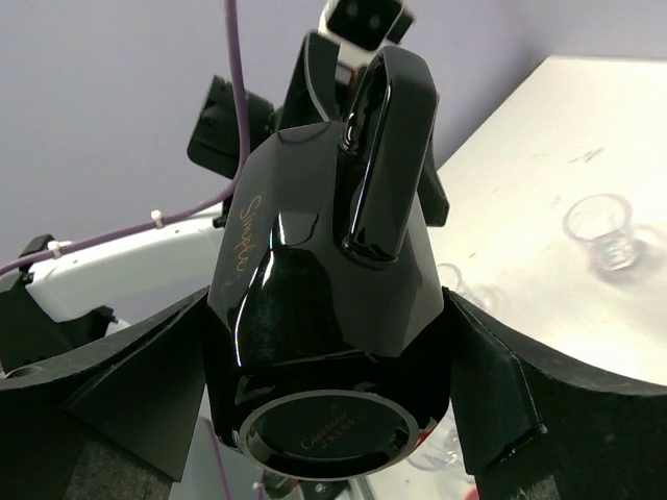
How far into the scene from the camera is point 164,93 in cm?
62.4

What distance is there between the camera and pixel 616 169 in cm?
53.8

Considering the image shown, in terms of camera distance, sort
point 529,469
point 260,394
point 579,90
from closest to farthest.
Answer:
point 529,469
point 260,394
point 579,90

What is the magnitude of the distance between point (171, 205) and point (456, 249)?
48.2 centimetres

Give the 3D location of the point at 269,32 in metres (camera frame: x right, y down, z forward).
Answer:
(-0.113, -0.337, 0.639)

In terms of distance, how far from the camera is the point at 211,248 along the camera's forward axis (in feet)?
1.223

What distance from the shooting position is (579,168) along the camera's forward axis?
1.898 feet

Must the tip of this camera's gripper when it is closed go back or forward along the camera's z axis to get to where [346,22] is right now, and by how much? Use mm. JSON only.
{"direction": "forward", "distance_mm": 126}

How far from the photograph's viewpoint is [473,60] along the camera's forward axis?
0.777 metres

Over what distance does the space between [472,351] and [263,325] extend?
2.16 inches

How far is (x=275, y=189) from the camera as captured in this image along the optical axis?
0.424ft

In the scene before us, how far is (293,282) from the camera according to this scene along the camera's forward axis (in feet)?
0.354

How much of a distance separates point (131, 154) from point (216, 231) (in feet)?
1.251

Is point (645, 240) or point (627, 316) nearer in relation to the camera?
point (627, 316)

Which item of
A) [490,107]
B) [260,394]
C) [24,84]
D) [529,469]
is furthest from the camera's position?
[490,107]

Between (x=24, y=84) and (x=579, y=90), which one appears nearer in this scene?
(x=24, y=84)

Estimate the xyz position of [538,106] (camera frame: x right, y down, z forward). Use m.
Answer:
(0.343, -0.246, 0.710)

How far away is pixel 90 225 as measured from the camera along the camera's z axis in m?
0.668

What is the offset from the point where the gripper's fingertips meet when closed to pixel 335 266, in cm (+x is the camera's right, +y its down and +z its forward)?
(0.4, -1.4, -3.8)

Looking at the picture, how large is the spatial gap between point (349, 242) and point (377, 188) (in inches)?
0.64

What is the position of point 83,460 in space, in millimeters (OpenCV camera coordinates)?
(-47, 39, 74)

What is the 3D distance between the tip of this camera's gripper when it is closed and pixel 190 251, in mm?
259

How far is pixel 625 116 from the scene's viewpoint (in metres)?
0.575

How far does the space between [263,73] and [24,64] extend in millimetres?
325

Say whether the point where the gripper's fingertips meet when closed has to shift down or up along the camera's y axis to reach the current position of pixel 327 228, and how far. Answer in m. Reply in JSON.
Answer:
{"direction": "up", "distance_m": 0.024}

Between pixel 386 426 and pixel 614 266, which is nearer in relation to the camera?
pixel 386 426
